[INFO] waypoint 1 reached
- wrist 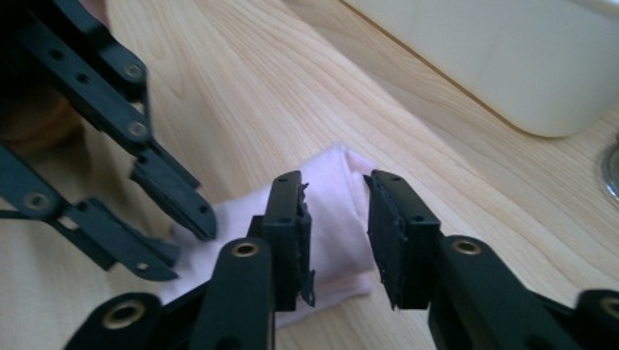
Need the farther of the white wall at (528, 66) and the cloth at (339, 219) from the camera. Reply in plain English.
It would be the white wall.
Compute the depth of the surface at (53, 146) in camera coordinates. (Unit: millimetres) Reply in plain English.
The camera is 183 mm from the surface at (53, 146).
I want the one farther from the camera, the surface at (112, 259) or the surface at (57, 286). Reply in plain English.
the surface at (57, 286)
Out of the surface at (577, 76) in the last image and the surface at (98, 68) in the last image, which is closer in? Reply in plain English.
The surface at (98, 68) in the last image is closest.
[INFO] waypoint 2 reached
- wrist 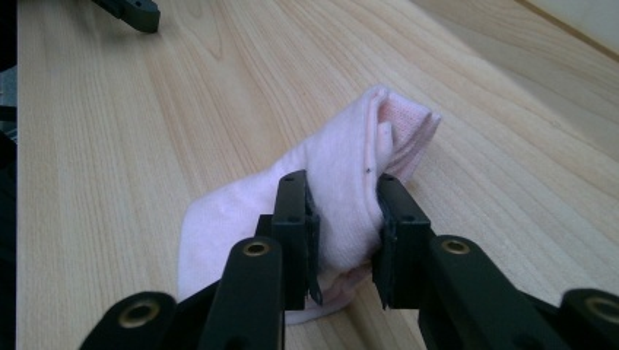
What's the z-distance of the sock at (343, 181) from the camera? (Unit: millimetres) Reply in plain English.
Its depth is about 82 mm.
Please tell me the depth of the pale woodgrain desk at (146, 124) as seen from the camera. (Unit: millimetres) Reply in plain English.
Around 172 mm.
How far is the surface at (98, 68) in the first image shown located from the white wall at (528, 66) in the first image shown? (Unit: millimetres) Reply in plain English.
Around 195 mm.
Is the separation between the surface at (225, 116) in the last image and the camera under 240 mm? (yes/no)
Yes
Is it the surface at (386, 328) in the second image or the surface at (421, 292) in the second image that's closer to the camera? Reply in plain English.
Going with the surface at (421, 292) in the second image.
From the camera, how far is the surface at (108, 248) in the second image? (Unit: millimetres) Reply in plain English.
Depth: 139 mm.
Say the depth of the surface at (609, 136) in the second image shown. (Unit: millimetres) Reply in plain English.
About 126 mm.
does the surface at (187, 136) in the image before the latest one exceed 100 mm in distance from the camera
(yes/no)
Yes
